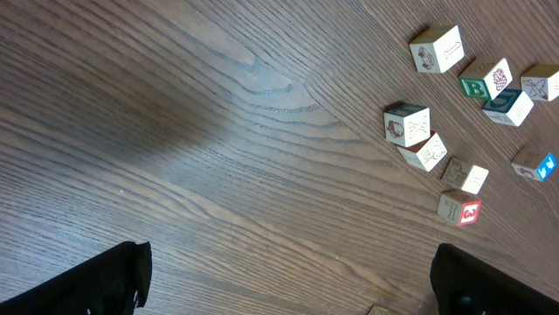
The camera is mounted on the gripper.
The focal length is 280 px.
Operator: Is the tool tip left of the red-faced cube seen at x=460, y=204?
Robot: yes
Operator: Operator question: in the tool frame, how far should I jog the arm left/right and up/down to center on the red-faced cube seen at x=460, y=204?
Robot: right by 0.209 meters and down by 0.119 meters
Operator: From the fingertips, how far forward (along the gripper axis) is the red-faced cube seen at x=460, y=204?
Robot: 0.200 meters
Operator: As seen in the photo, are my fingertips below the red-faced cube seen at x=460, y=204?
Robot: yes
